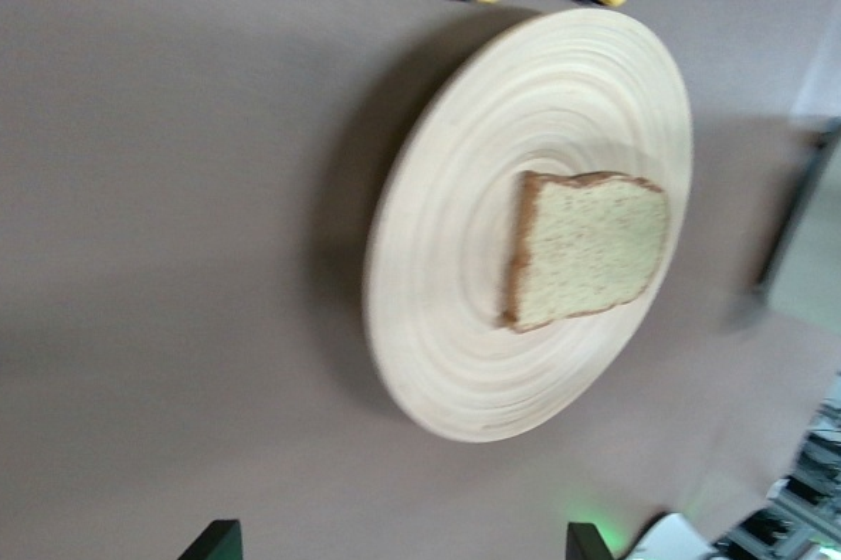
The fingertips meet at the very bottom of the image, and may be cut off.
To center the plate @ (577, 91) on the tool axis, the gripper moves 10.0 cm to the right and 20.9 cm up.
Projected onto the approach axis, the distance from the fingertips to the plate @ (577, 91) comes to 20.7 cm.
